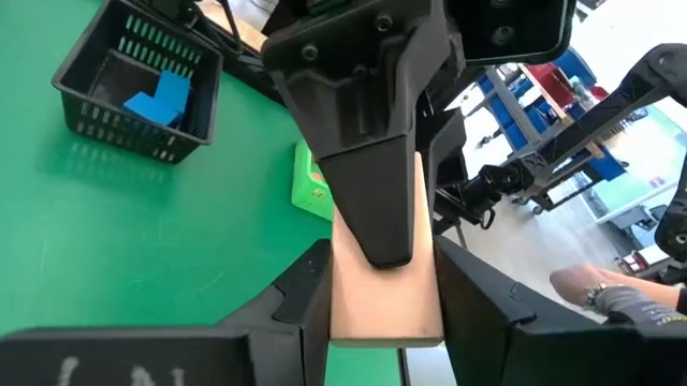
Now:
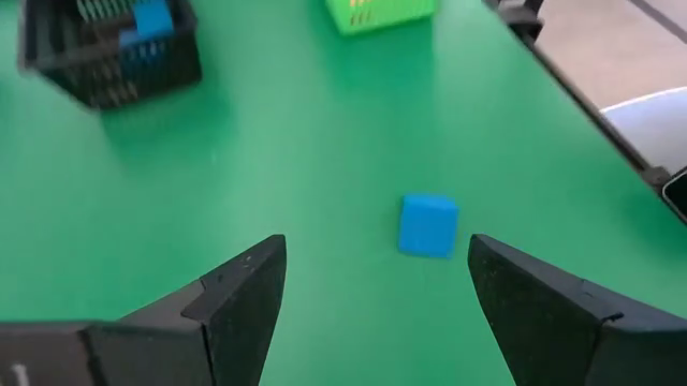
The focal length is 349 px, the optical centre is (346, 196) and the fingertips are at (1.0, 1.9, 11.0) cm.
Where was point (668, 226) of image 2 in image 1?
out of view
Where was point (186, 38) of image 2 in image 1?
[191, 144]
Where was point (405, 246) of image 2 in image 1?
out of view
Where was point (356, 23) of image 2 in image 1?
[305, 205]
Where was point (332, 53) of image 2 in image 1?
[277, 213]
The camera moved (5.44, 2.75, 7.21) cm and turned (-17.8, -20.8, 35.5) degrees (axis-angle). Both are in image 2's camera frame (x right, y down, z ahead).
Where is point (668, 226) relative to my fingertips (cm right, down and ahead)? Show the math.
Match in image 1: out of view, so can't triangulate
Depth ~ 21.0 cm
Right of the camera ~ 19.7 cm
Down from the camera ~ 1.9 cm
From the fingertips = (right, down, depth) - fingertips = (19.7, 1.9, 21.0) - (1.0, 1.9, 11.0) = (18.7, 0.0, 10.0) cm
Between the fingers? no
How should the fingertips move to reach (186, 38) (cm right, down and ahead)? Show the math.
Match in image 1: (191, 144)
Lens distortion: small
With the camera's turn undone = (191, 144) rotated by (17.8, 20.8, -35.5) degrees = (283, 104)
Parallax in x = 283 - 186 = 97 px
Pixels from centre = 283 - 346 = -63 px
Depth = (focal length * move right - pixels from centre * move ahead) / parallax = (349 * 5.44 - (-63) * 7.21) / 97 = (1898.56 - (-454.23)) / 97 = 2352.79 / 97 = 24.3 cm
Right of the camera ~ -11.2 cm
Down from the camera ~ -11.1 cm
From the fingertips = (right, down, depth) - fingertips = (-11.2, -11.1, 24.3) - (1.0, 1.9, 11.0) = (-12.2, -13.0, 13.3) cm
Between the fingers? no
